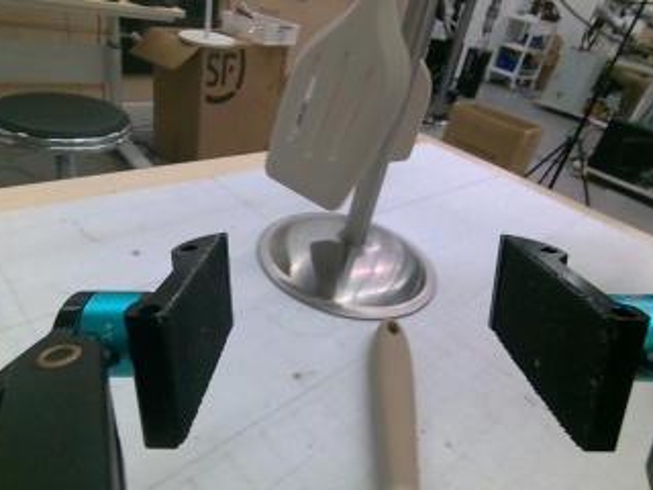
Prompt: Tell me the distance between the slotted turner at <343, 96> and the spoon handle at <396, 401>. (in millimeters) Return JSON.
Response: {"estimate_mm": 174}

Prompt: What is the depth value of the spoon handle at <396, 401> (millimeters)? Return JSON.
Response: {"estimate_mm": 235}

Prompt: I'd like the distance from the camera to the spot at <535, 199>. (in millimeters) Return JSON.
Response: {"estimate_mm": 586}

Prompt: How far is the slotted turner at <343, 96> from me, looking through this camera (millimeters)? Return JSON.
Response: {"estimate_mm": 261}

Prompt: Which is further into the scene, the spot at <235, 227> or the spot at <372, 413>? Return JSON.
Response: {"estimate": "spot at <235, 227>"}

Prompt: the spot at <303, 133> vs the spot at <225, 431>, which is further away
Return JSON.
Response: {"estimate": "spot at <303, 133>"}

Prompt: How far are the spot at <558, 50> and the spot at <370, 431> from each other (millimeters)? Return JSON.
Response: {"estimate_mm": 5098}

